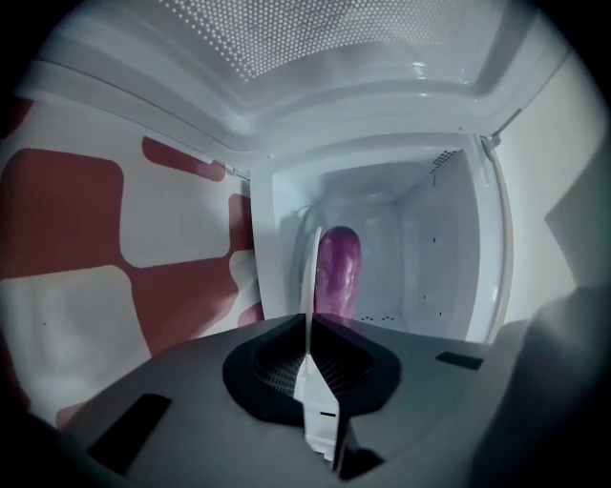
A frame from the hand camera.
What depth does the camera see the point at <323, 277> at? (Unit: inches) The range from the camera to the point at <323, 277> is 5.2 in.
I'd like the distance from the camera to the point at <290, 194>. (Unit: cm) Measured from the camera, the point at <290, 194> is 16.3 cm away.
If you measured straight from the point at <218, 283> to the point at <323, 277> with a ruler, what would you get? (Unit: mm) The straight-line distance between the point at <218, 283> and the point at <323, 277> is 96 mm.
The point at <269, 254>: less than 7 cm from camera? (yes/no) No.
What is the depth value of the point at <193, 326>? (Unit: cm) The distance from the camera to the point at <193, 326> is 8.6 cm.
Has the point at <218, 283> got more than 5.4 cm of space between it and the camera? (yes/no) Yes.
